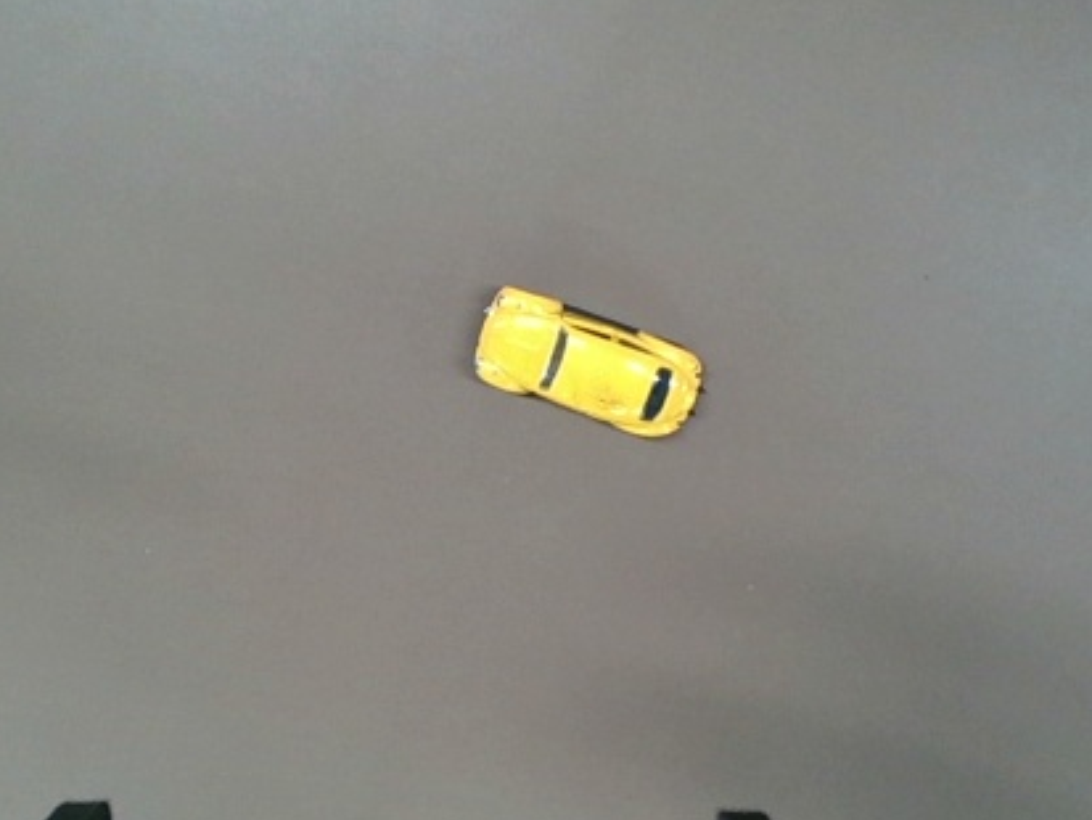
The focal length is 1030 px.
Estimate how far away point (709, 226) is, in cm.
47.9
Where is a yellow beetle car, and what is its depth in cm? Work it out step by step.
Pixel: (569, 355)
Endpoints: (483, 328), (696, 401)
Size in the image = √((696 - 483)² + (401 - 328)²) = 225 px
True size ≈ 10.6 cm
Distance from the camera = focal length × true size / size in the image = 1030 × 10.6 / 225 = 48.5 cm
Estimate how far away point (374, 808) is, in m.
0.568
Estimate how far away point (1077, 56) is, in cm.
44.4
